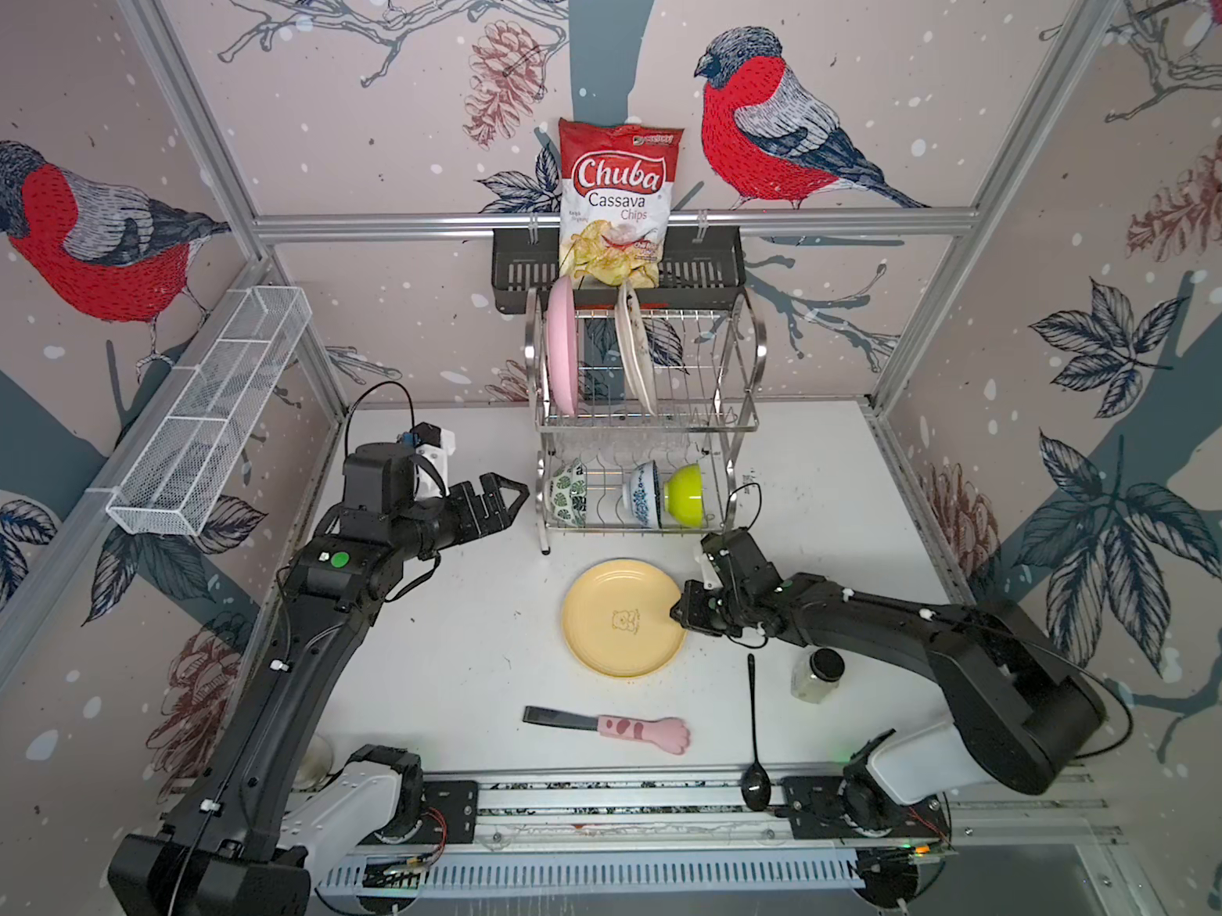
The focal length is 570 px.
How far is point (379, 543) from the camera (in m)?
0.544
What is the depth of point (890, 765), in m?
0.618
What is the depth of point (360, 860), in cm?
72.1
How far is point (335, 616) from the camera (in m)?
0.472
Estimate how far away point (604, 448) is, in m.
1.064
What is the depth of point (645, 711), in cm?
83.7
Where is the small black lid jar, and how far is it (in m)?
(804, 685), 0.796 m
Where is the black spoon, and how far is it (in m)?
(756, 792), 0.759 m
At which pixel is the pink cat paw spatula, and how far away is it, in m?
(667, 734), 0.794 m
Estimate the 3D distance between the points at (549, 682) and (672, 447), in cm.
46.2
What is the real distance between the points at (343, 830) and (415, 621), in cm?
39.7
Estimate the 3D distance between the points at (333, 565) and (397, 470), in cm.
10.6
